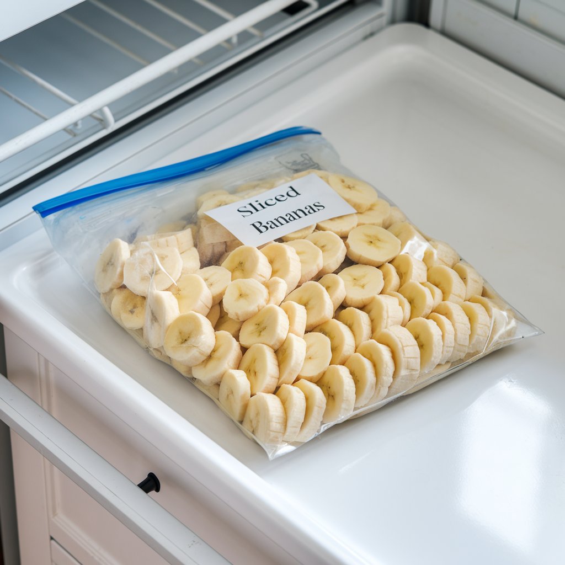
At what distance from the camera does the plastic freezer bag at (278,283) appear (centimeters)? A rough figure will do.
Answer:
Somewhere near 69cm.
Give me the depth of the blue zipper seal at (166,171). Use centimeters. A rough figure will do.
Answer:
Roughly 77cm.
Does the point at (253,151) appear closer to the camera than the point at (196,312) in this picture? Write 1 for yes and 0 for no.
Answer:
0
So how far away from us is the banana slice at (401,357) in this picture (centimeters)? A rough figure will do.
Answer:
Estimated at 68cm.
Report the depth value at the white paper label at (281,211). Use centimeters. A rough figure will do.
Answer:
Maybe 74cm.
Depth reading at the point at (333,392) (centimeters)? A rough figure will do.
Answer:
Somewhere near 67cm.
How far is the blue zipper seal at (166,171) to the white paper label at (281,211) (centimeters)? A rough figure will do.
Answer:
About 8cm.
